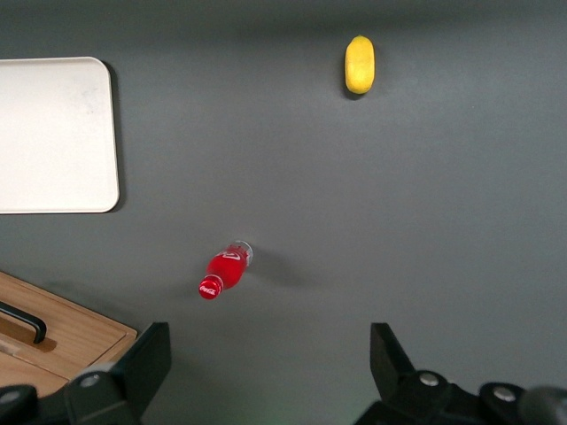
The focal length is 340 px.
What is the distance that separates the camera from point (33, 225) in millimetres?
625

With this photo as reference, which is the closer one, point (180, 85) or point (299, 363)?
point (180, 85)

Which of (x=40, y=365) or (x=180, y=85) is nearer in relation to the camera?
(x=40, y=365)

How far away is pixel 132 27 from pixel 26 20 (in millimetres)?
183

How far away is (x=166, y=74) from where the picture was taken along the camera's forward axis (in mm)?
585

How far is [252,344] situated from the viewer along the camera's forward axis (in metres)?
0.64

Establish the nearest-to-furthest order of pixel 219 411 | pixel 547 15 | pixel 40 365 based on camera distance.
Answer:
pixel 40 365
pixel 547 15
pixel 219 411

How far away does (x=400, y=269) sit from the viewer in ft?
2.03

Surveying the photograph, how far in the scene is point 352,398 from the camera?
2.137ft

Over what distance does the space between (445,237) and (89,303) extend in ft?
2.20

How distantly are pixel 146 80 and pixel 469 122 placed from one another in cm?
56.3

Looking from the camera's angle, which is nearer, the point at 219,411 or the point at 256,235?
the point at 256,235

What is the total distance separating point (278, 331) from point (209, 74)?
0.48 m

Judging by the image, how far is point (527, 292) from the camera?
2.026ft

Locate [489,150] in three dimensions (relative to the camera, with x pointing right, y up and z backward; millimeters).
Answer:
(351, 108, -588)

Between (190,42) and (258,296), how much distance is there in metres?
0.46

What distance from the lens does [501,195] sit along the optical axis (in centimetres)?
59.7

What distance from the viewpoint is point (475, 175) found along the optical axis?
0.59m

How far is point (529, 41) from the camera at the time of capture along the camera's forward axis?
1.851ft

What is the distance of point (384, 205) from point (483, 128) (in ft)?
0.70

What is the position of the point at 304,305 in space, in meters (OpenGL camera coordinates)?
(0.031, -0.172, -0.631)

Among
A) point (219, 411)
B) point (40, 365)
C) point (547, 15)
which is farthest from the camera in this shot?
point (219, 411)

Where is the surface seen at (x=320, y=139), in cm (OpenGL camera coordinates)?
(5.7, 12.8, -59.3)
